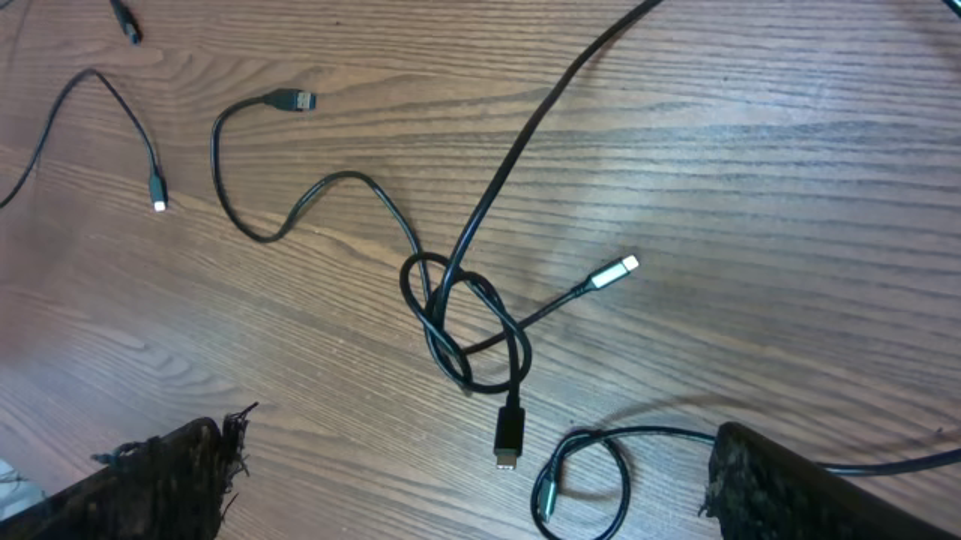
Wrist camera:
**What's the offset between my fingertips and the plug near (292, 99), per axis of my own frame, in centimeters?**
14.3 left, then 3.4 up, then 31.7 forward

